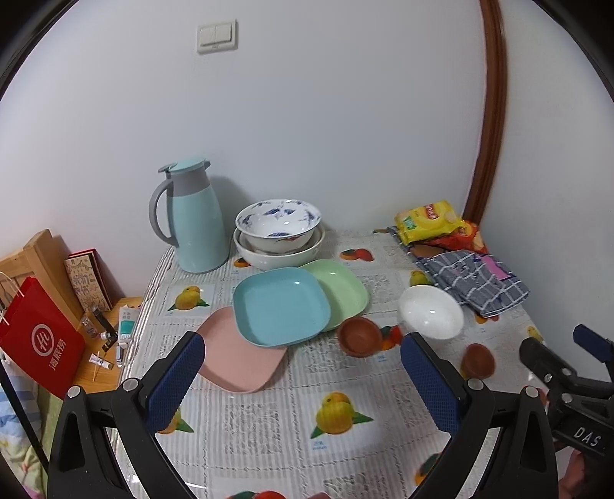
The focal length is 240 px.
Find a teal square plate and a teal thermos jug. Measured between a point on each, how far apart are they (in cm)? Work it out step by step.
Teal square plate: pixel (282, 307), depth: about 37.8 cm
Teal thermos jug: pixel (199, 240), depth: about 45.2 cm
Difference across the image: about 21.7 cm
Depth difference = 45.2 - 37.8 = 7.4 cm
Total distance = sqrt(difference across the image^2 + depth difference^2) = sqrt(21.7^2 + 7.4^2) = 22.9 cm
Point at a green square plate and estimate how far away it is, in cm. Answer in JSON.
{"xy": [346, 293], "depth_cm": 44.8}
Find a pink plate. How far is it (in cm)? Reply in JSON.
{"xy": [235, 364], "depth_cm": 32.5}
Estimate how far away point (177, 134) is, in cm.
42.3
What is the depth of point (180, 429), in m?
0.23
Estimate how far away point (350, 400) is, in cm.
29.0
